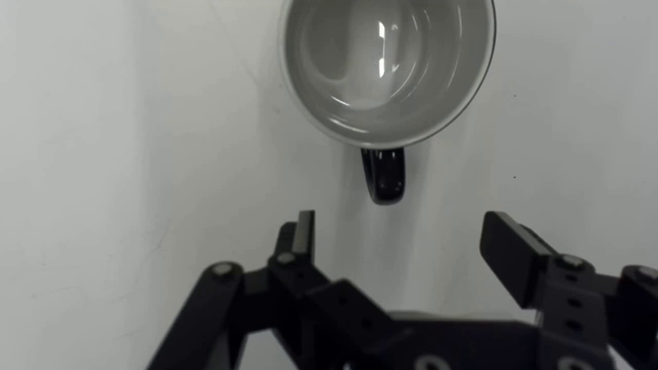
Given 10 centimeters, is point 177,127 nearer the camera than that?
No.

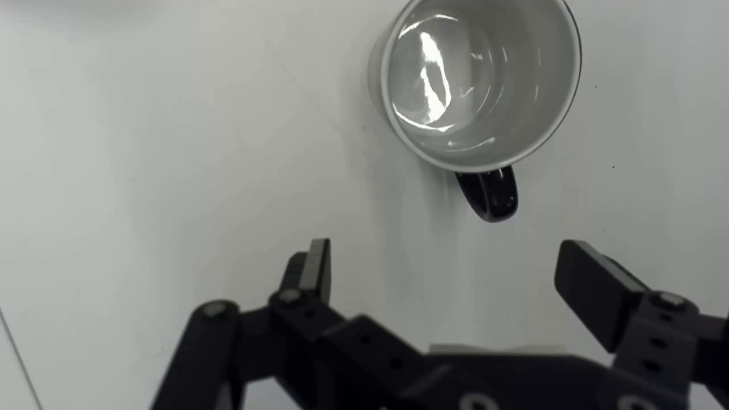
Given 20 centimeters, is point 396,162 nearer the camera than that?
No.

